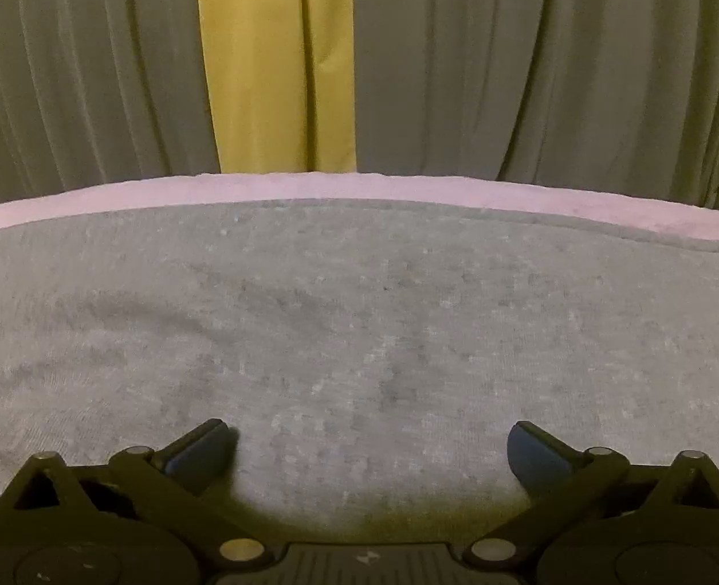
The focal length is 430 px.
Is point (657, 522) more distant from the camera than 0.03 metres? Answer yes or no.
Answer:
Yes.
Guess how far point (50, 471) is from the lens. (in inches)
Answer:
Approximately 2.6 inches.
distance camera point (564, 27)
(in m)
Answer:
Approximately 0.686 metres.
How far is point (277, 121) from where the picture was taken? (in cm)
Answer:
Approximately 83.6 centimetres.
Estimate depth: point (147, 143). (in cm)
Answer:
Approximately 86.1 centimetres.
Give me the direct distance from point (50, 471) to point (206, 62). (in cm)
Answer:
Approximately 89.8 centimetres.
